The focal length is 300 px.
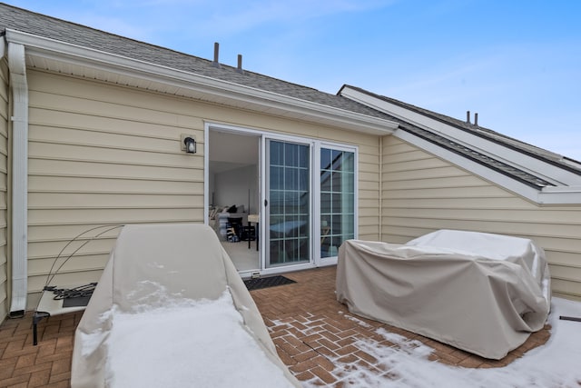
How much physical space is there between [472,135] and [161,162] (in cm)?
492

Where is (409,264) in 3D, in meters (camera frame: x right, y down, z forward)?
(1.04, 0.62, 2.63)

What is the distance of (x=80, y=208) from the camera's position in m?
3.20

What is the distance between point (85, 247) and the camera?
3.22m

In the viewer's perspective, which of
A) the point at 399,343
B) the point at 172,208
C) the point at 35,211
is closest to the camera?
the point at 399,343

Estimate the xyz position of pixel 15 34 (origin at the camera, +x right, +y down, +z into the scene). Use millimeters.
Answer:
(-2347, -1366, 2576)

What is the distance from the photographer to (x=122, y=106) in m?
3.43

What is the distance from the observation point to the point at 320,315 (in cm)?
294

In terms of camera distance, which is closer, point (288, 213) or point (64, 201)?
point (64, 201)

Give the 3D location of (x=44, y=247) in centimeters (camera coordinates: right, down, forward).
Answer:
(-248, 54, 303)

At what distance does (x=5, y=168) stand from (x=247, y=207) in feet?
24.8

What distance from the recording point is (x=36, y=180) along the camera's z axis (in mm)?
3000

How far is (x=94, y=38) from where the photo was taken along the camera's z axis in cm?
380

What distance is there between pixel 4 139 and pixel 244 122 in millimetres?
2505

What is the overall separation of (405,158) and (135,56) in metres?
4.37

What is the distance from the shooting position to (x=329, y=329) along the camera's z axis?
2.64 meters

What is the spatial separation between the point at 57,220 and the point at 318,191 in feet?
11.1

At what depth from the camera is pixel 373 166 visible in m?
5.66

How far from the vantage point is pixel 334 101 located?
584 cm

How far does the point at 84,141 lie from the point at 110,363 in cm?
278

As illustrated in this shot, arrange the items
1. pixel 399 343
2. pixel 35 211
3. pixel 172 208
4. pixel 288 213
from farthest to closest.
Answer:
pixel 288 213 → pixel 172 208 → pixel 35 211 → pixel 399 343

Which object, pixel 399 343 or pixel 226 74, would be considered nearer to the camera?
pixel 399 343

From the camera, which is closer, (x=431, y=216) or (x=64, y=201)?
(x=64, y=201)
